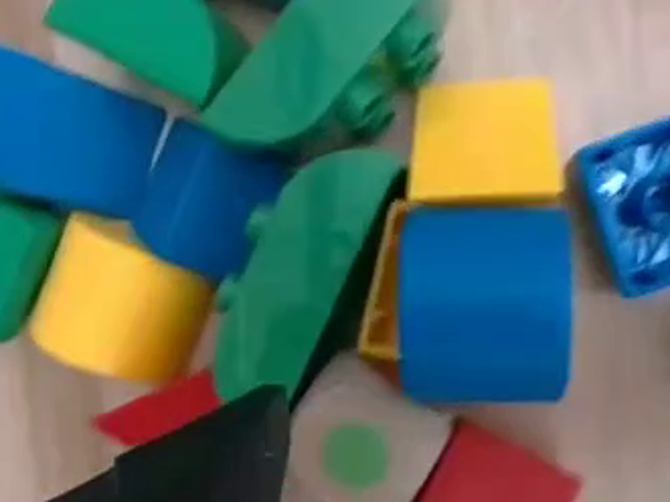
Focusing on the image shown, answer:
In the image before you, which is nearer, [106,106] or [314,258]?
[314,258]

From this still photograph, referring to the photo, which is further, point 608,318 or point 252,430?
point 608,318

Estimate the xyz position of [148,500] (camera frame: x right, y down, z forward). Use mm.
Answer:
(-18, 25, 67)

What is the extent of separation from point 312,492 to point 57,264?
2.99 inches

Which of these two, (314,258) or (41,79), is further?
(41,79)

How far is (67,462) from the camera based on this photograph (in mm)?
183

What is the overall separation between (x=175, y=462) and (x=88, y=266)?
85 millimetres

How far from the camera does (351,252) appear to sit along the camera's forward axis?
13.3 centimetres

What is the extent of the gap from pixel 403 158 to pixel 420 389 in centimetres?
6.1

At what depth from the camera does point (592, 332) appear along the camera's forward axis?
0.492 ft

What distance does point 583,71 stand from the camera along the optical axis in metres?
0.15

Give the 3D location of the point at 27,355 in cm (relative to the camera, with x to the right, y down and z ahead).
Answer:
(-8.1, 2.8, 18.5)

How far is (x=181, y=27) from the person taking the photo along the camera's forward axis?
0.14 m

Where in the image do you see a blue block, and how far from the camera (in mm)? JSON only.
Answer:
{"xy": [482, 306], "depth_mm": 113}

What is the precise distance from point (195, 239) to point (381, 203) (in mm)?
44

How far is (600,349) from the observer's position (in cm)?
14.9

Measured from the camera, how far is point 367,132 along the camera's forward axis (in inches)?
5.81

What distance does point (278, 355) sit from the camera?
0.448 ft
